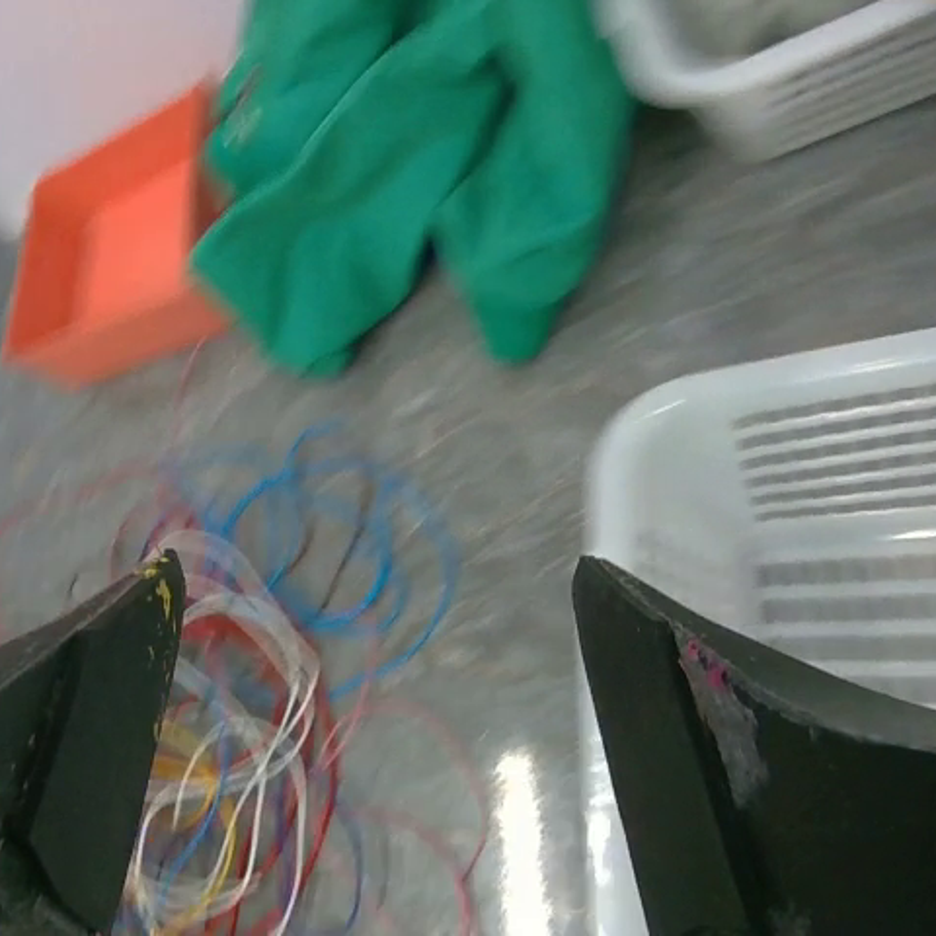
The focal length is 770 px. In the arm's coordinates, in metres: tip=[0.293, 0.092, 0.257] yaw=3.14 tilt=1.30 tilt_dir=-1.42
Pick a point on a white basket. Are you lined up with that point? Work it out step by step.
White basket: pixel (892, 53)
Where the gripper would land if it went straight down: (649, 693)
Gap right in the image ≈ 0.147 m
Gap up in the image ≈ 0.236 m
Image right, in the arm's axes = (cos(yaw), sin(yaw)) = (cos(3.14), sin(3.14)) = (-1.000, 0.002)
Image up, in the arm's axes = (-sin(yaw), cos(yaw)) = (-0.002, -1.000)
Move = gap right * image right + gap up * image up = 0.147 * (-1.000, 0.002) + 0.236 * (-0.002, -1.000) = (-0.147, -0.236) m
Goal = tip + move = (0.293, 0.092) + (-0.147, -0.236) = (0.146, -0.144) m
Distance to move = sqrt((-0.147)^2 + (-0.236)^2) = 0.278 m
Lined up (within 0.02 m)? 0.278 >= 0.02, so no
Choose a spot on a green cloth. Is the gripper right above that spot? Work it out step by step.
Green cloth: pixel (389, 127)
Where the gripper would land if it went straight down: (649, 693)
Gap right in the image ≈ -0.072 m
Gap up in the image ≈ 0.284 m
Image right, in the arm's axes = (cos(yaw), sin(yaw)) = (cos(3.14), sin(3.14)) = (-1.000, 0.002)
Image up, in the arm's axes = (-sin(yaw), cos(yaw)) = (-0.002, -1.000)
Move = gap right * image right + gap up * image up = -0.072 * (-1.000, 0.002) + 0.284 * (-0.002, -1.000) = (0.071, -0.284) m
Goal = tip + move = (0.293, 0.092) + (0.071, -0.284) = (0.364, -0.192) m
Distance to move = sqrt(0.071^2 + (-0.284)^2) = 0.293 m
Lined up (within 0.02 m)? 0.293 >= 0.02, so no
